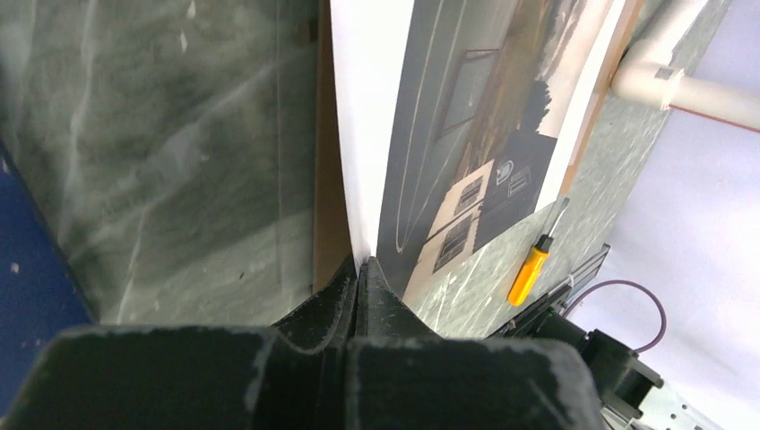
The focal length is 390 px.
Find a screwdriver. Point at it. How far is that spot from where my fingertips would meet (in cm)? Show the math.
Where the fingertips would meet: pixel (363, 263), depth ~ 14.9 cm
Screwdriver: pixel (529, 272), depth ~ 40.9 cm
Forward = object depth - fingertip depth = 40.9 - 14.9 = 26.0 cm
Right of the fingertips ~ 16.5 cm
Down from the fingertips ~ 4.1 cm
Distance = sqrt(forward**2 + right**2 + down**2) = sqrt(26.0**2 + 16.5**2 + 4.1**2) = 31.1 cm
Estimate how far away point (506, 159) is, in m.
0.27
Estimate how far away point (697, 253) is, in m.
0.65
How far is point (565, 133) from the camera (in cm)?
32.1
